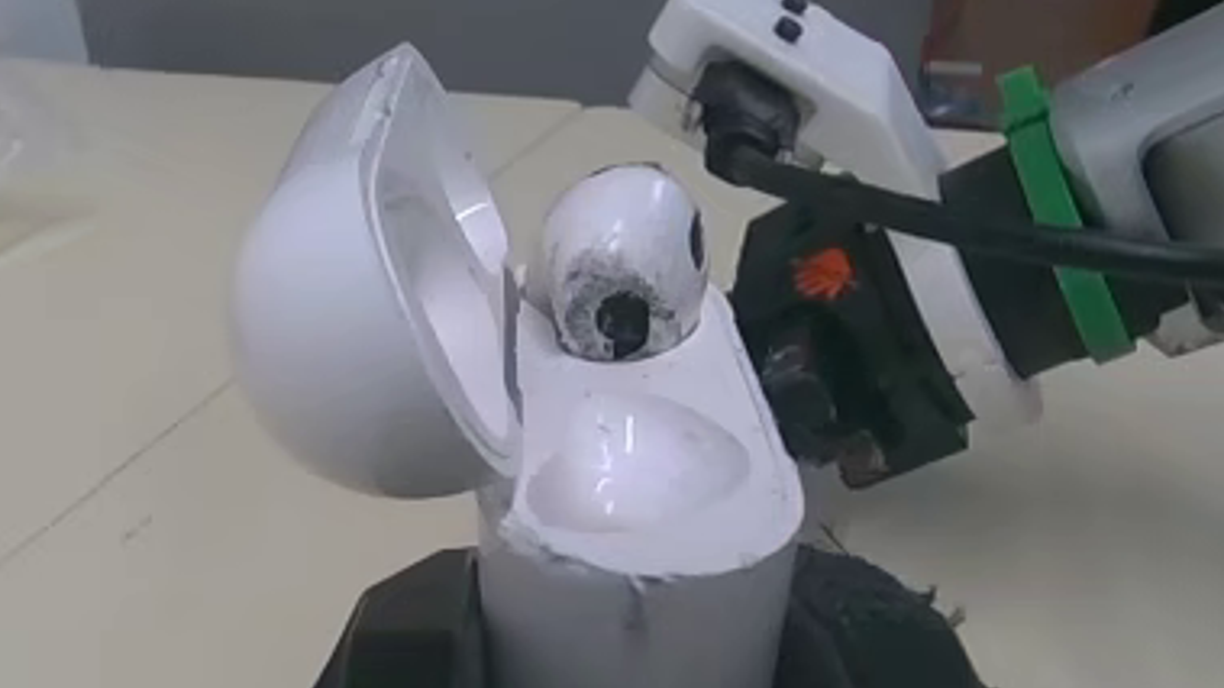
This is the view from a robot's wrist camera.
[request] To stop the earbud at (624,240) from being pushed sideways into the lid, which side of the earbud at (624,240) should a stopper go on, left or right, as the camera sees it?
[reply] left
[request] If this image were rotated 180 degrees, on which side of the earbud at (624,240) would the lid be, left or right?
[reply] right
